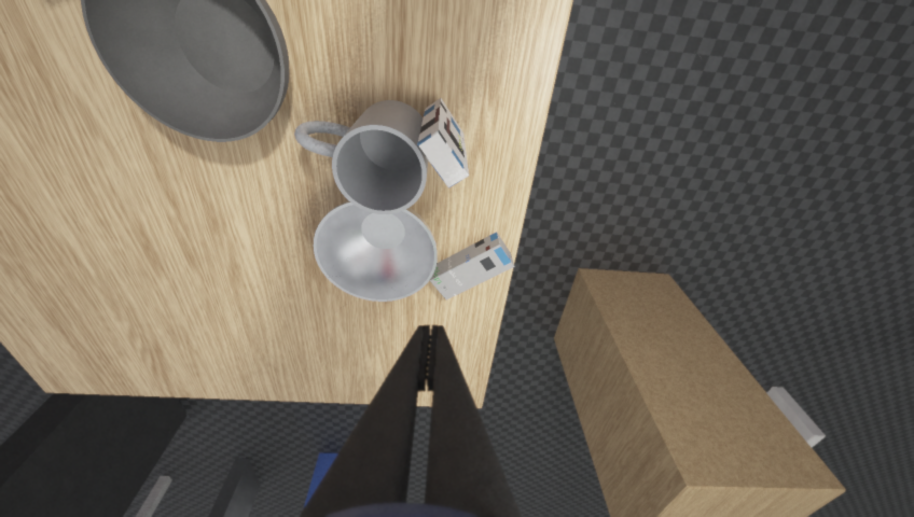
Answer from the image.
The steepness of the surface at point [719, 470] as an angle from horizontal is 90°.
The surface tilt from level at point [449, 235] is 0°.
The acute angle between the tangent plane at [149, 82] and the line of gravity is 20°.
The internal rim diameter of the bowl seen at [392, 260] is 5 inches.
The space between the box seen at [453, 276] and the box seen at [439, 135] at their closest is 4 inches.
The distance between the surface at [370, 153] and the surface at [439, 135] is 5 inches.
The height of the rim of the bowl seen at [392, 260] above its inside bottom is 2 inches.
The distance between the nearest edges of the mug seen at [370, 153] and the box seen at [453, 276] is 4 inches.
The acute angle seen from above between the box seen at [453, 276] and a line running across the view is 32°.
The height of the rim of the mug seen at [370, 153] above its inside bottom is 3 inches.
